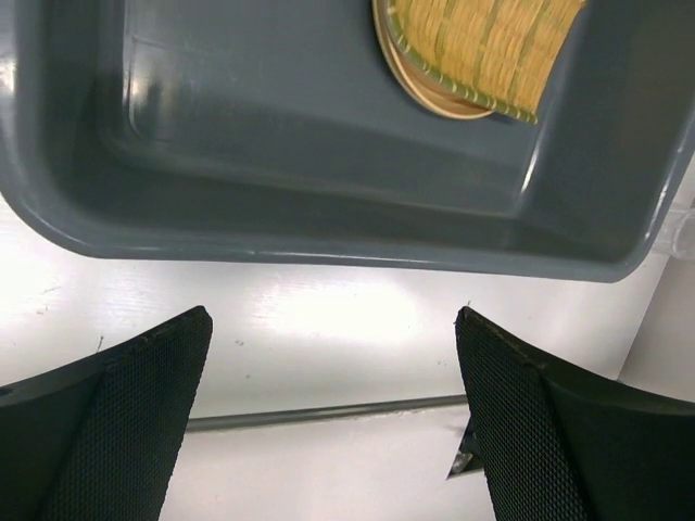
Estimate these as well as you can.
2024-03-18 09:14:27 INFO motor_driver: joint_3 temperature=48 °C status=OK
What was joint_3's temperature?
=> The log gives joint_3's temperature as 48 °C.
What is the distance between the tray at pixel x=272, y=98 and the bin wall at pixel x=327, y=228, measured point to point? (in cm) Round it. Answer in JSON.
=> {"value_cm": 14}
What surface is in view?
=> It is a shiny white surface with a few small marks.
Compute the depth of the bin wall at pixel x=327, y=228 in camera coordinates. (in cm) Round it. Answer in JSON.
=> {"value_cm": 28}
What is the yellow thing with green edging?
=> A woven, mat-like piece
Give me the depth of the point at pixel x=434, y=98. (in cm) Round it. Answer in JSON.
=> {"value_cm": 37}
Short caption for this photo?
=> Gripper near a grey plastic bin
